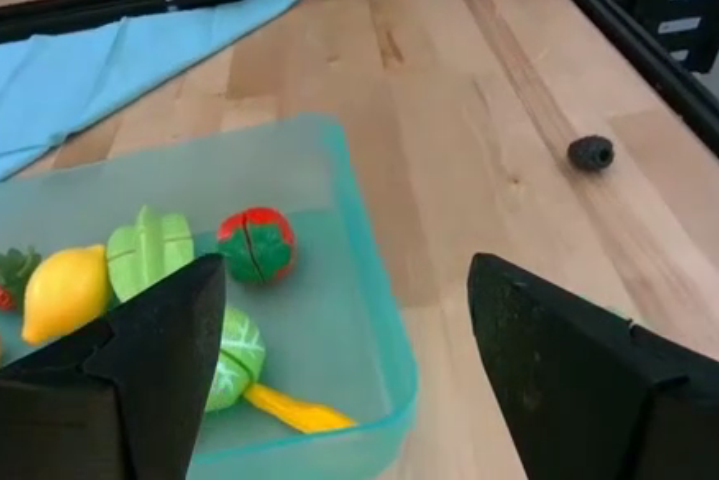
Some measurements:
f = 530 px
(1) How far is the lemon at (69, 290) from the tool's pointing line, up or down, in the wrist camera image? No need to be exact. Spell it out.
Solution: Ninety-four millimetres down.
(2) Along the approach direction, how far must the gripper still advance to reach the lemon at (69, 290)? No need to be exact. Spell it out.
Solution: One hundred fifty-four millimetres.
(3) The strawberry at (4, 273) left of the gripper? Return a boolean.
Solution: True
